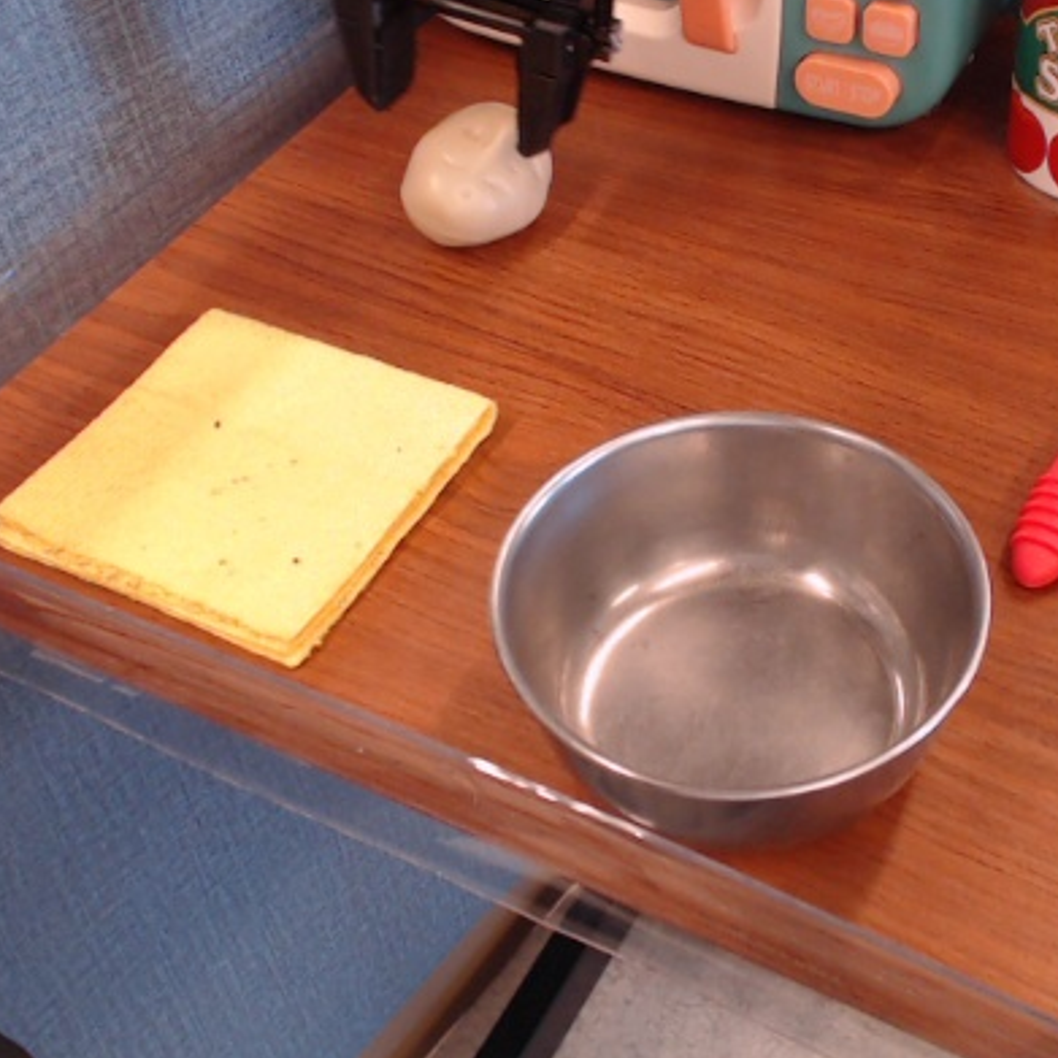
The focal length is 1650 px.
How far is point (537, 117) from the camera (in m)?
0.521
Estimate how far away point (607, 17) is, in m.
0.504
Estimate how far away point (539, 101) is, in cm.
51.6
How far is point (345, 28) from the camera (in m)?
0.522
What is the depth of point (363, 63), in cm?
53.0
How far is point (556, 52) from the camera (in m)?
0.502
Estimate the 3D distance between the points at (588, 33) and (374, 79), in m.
0.078
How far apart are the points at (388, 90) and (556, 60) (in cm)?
7.4
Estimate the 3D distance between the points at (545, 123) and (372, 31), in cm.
6.2
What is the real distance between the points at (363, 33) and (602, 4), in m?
0.081
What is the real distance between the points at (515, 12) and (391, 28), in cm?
5.1
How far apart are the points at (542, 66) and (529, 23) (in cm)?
1.4
